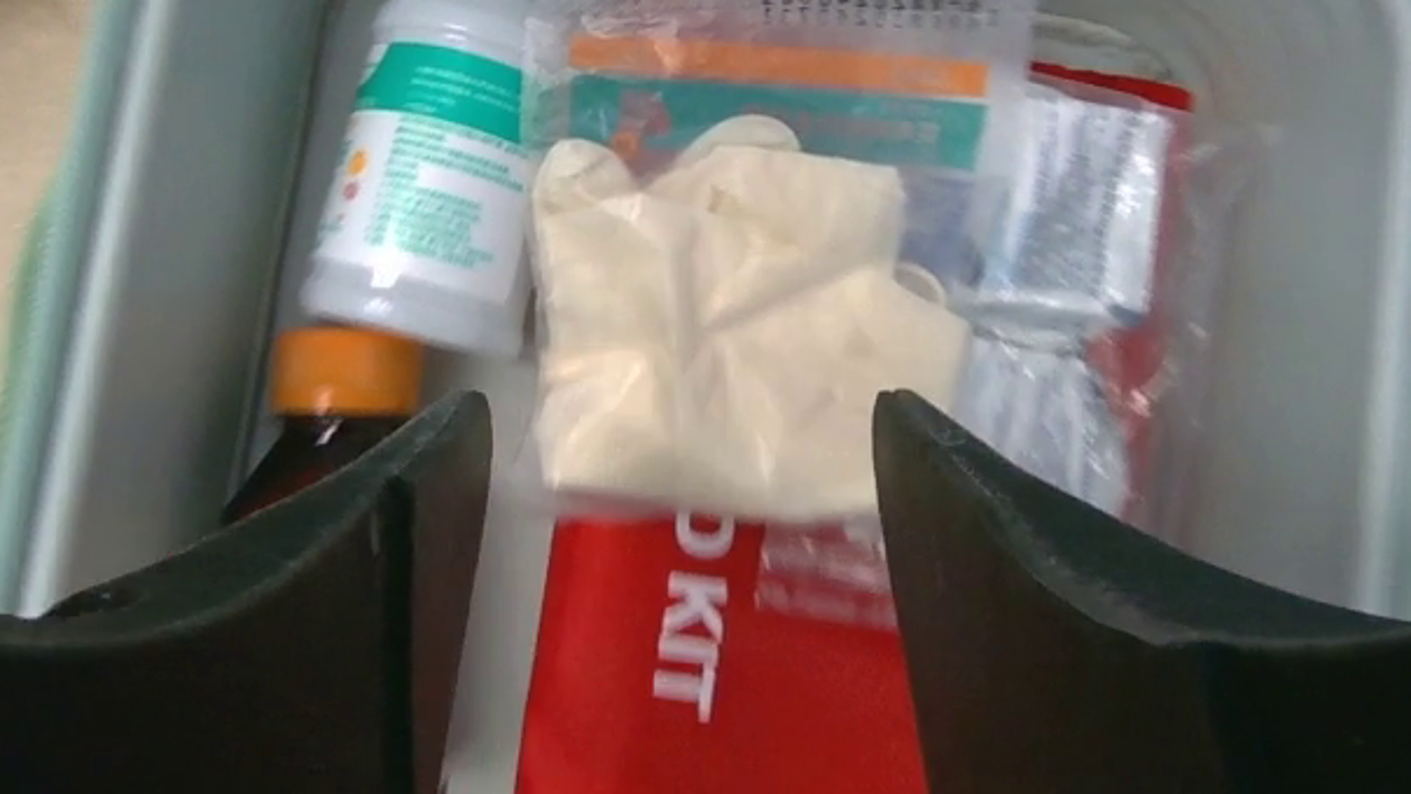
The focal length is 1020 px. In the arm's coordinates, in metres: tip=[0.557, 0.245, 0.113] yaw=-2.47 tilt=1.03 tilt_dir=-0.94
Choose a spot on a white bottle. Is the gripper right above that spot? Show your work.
White bottle: pixel (424, 162)
Spot straight below the gripper: (664, 416)
Offset right in the picture ≈ -0.045 m
Offset up in the picture ≈ 0.046 m
Picture right, in the arm's axes = (cos(yaw), sin(yaw)) = (cos(-2.47), sin(-2.47)) = (-0.783, -0.622)
Picture up, in the arm's axes = (-sin(yaw), cos(yaw)) = (0.622, -0.783)
Move = offset right × picture right + offset up × picture up = -0.045 × (-0.783, -0.622) + 0.046 × (0.622, -0.783) = (0.064, -0.008) m
New position = tip + move = (0.557, 0.245) + (0.064, -0.008) = (0.621, 0.237) m
Distance to move = √(0.064² + (-0.008)²) = 0.064 m
Lined up (within 0.02 m)? 0.064 ≥ 0.02, so no
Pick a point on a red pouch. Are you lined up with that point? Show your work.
Red pouch: pixel (734, 711)
Spot straight below the gripper: (664, 416)
Offset right in the picture ≈ 0.016 m
Offset up in the picture ≈ -0.060 m
Picture right, in the arm's axes = (cos(yaw), sin(yaw)) = (cos(-2.47), sin(-2.47)) = (-0.783, -0.622)
Picture up, in the arm's axes = (-sin(yaw), cos(yaw)) = (0.622, -0.783)
Move = offset right × picture right + offset up × picture up = 0.016 × (-0.783, -0.622) + (-0.060) × (0.622, -0.783) = (-0.050, 0.037) m
New position = tip + move = (0.557, 0.245) + (-0.050, 0.037) = (0.507, 0.282) m
Distance to move = √((-0.050)² + 0.037²) = 0.062 m
Lined up (within 0.02 m)? 0.062 ≥ 0.02, so no
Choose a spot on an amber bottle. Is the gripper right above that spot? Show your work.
Amber bottle: pixel (321, 407)
Spot straight below the gripper: (664, 416)
Offset right in the picture ≈ -0.065 m
Offset up in the picture ≈ 0.002 m
Picture right, in the arm's axes = (cos(yaw), sin(yaw)) = (cos(-2.47), sin(-2.47)) = (-0.783, -0.622)
Picture up, in the arm's axes = (-sin(yaw), cos(yaw)) = (0.622, -0.783)
Move = offset right × picture right + offset up × picture up = -0.065 × (-0.783, -0.622) + 0.002 × (0.622, -0.783) = (0.052, 0.039) m
New position = tip + move = (0.557, 0.245) + (0.052, 0.039) = (0.609, 0.284) m
Distance to move = √(0.052² + 0.039²) = 0.065 m
Lined up (within 0.02 m)? 0.065 ≥ 0.02, so no
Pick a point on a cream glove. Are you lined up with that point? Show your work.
Cream glove: pixel (723, 328)
Spot straight below the gripper: (664, 416)
Offset right in the picture ≈ 0.011 m
Offset up in the picture ≈ 0.017 m
Picture right, in the arm's axes = (cos(yaw), sin(yaw)) = (cos(-2.47), sin(-2.47)) = (-0.783, -0.622)
Picture up, in the arm's axes = (-sin(yaw), cos(yaw)) = (0.622, -0.783)
Move = offset right × picture right + offset up × picture up = 0.011 × (-0.783, -0.622) + 0.017 × (0.622, -0.783) = (0.002, -0.020) m
New position = tip + move = (0.557, 0.245) + (0.002, -0.020) = (0.559, 0.225) m
Distance to move = √(0.002² + (-0.020)²) = 0.02010 m
Lined up (within 0.02 m)? 0.02010 ≥ 0.02, so no
